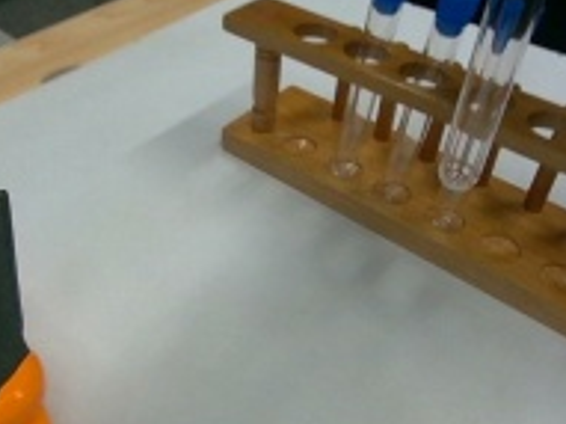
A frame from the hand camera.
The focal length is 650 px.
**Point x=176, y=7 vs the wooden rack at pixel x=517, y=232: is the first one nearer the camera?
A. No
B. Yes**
A

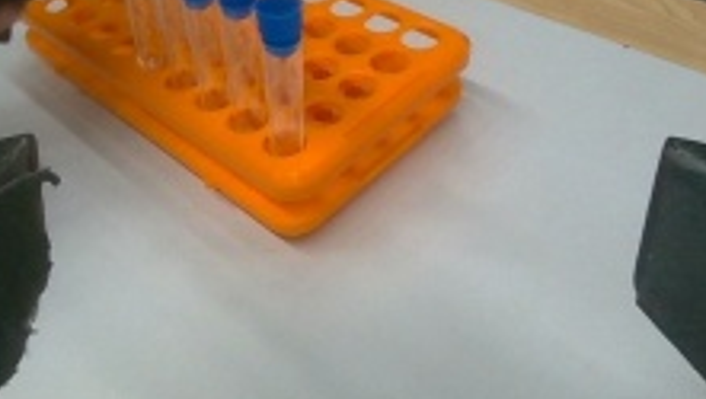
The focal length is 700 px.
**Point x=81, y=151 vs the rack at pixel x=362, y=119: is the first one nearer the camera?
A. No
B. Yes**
A

